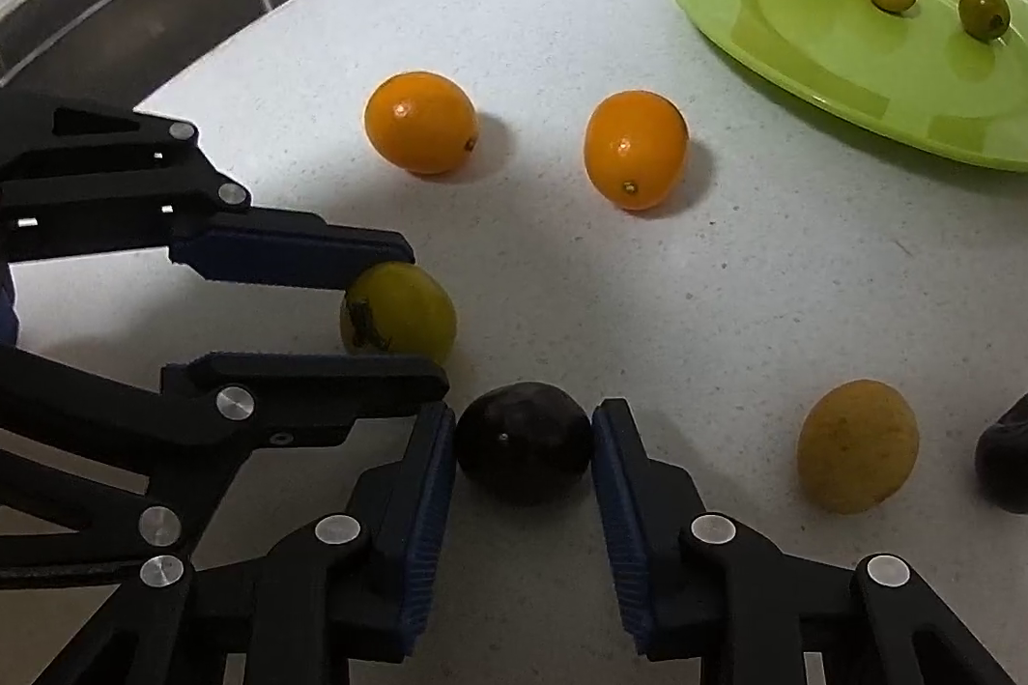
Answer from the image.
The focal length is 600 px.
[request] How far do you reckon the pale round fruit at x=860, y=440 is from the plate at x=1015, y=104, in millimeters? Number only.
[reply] 186
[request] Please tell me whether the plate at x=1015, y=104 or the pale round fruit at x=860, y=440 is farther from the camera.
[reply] plate
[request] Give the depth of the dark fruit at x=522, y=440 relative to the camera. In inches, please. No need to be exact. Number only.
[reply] 4
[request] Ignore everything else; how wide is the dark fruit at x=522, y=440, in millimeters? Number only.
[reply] 26
